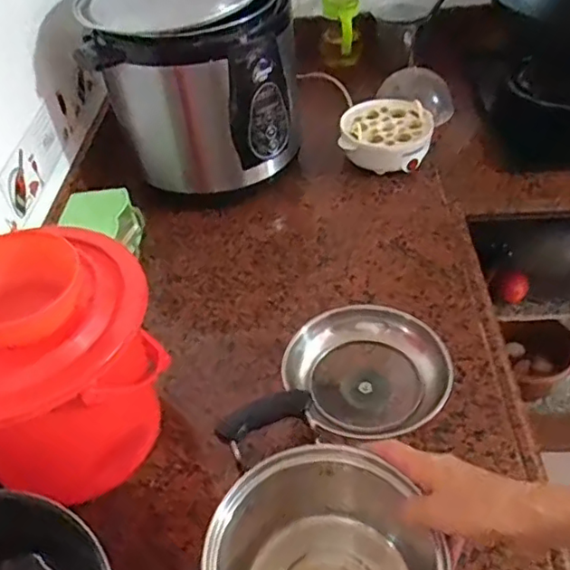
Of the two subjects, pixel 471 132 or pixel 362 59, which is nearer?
pixel 471 132

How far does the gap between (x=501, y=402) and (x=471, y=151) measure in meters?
0.44

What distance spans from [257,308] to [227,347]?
0.07m

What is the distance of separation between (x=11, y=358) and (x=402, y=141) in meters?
0.66

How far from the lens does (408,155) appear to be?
0.92 metres

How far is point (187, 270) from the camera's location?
836mm

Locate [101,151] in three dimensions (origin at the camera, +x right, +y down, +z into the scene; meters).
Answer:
(-0.278, -0.202, 0.904)

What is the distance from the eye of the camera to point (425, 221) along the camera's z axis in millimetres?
860

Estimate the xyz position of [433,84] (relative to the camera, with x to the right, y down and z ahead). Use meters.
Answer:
(0.256, -0.345, 1.026)

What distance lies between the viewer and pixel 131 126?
0.86 meters

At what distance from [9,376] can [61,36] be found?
57.6 cm

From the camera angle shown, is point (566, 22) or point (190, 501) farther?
point (566, 22)

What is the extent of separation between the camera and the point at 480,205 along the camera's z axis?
2.910ft

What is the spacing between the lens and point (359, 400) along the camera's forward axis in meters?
0.64

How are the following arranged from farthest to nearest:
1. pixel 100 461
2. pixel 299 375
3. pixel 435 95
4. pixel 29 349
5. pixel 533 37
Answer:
pixel 435 95 > pixel 533 37 > pixel 299 375 > pixel 100 461 > pixel 29 349

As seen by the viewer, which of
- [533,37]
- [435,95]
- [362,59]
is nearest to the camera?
[533,37]

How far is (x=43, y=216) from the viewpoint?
0.78 m

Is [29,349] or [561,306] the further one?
[561,306]

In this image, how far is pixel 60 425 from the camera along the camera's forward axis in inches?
20.20

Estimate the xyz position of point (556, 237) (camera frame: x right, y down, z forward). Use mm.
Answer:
(514, -90, 1127)

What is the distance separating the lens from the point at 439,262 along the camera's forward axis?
2.677ft

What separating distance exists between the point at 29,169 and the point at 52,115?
113 millimetres

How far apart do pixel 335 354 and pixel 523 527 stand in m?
0.29
